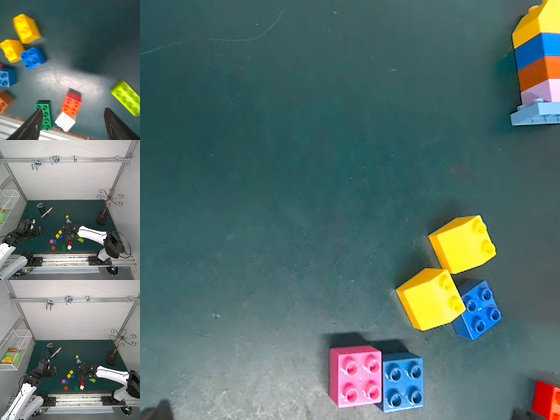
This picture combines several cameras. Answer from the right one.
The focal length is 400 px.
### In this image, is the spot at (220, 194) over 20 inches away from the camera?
Nope

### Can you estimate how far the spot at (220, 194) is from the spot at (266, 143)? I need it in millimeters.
45 millimeters

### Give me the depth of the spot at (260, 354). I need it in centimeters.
25.7 centimeters

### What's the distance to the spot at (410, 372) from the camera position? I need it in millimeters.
272 millimeters

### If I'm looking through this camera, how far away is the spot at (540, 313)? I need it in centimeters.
34.0 centimeters

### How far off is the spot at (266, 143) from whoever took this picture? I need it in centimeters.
27.2 centimeters

